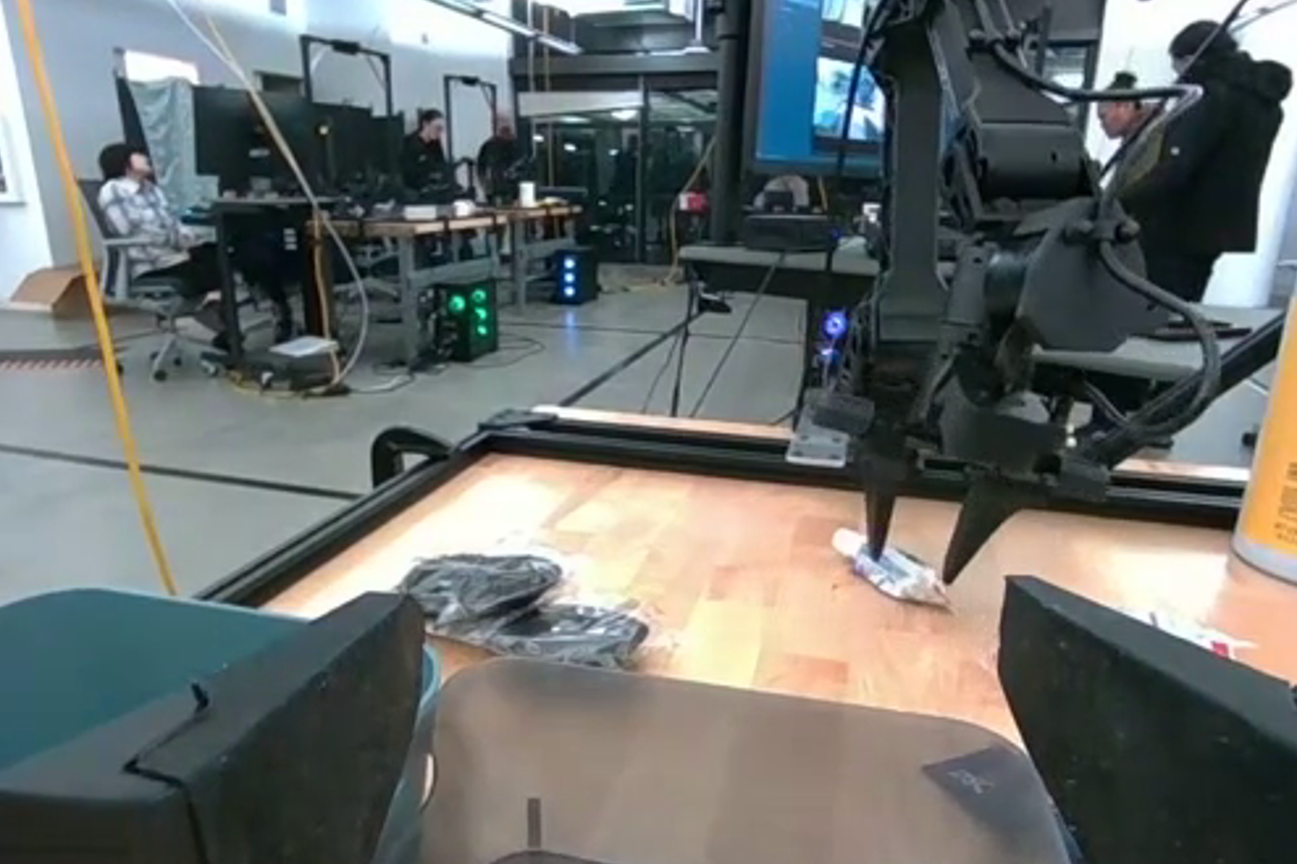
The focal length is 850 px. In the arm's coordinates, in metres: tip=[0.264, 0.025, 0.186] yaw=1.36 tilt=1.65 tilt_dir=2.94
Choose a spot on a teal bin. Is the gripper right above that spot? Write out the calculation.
Teal bin: at (64, 657)
Where the gripper would land: below the picture
Error right in the picture ≈ -0.251 m
Error up in the picture ≈ 0.221 m
Picture right, in the arm's axes = (cos(yaw), sin(yaw)) = (cos(1.36), sin(1.36)) = (0.209, 0.978)
Picture up, in the arm's axes = (-sin(yaw), cos(yaw)) = (-0.978, 0.209)
Move = error right · picture right + error up · picture up = -0.251 · (0.209, 0.978) + 0.221 · (-0.978, 0.209) = (-0.269, -0.199) m
New position = tip + move = (0.264, 0.025) + (-0.269, -0.199) = (-0.005, -0.174) m
Distance to move = √((-0.269)² + (-0.199)²) = 0.335 m
Lined up (within 0.02 m)? 0.335 ≥ 0.02, so no
